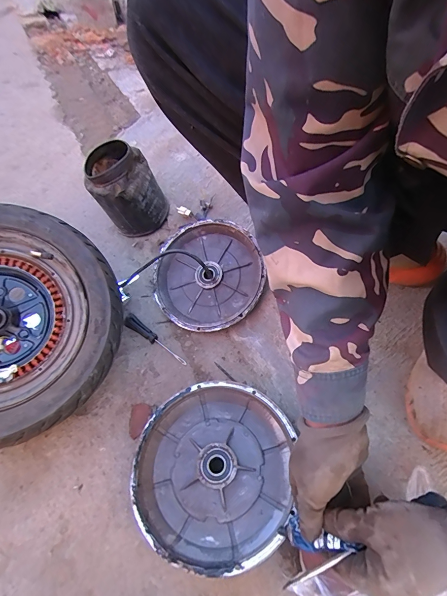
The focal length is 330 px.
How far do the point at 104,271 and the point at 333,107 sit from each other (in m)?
0.417

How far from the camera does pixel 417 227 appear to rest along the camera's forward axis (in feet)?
1.017

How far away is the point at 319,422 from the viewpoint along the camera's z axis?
0.335 meters

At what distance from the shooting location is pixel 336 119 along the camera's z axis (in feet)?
0.786

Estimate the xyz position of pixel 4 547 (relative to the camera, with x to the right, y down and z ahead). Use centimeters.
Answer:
(-28.3, 32.3, 44.4)

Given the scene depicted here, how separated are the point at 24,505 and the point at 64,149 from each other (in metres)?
0.988

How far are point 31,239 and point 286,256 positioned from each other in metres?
0.426

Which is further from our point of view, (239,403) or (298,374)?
(239,403)

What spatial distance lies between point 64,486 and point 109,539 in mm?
99

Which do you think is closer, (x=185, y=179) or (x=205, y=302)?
(x=205, y=302)

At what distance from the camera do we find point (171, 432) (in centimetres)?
47.7

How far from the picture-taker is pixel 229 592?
0.405 metres

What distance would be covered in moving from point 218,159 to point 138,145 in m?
0.644

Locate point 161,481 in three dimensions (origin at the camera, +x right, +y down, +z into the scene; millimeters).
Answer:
(-81, 241, 444)

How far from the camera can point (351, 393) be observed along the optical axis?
33.1cm

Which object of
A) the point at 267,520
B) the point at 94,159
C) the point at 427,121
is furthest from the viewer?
the point at 94,159

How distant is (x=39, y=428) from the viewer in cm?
47.4

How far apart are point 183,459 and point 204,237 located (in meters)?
0.402

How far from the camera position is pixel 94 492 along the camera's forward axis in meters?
0.476

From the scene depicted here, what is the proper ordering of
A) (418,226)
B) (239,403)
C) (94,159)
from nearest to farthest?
1. (418,226)
2. (239,403)
3. (94,159)

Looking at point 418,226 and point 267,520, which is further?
point 267,520

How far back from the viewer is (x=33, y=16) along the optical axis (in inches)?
73.33

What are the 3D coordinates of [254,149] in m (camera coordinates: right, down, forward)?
(0.028, -0.134, 0.300)
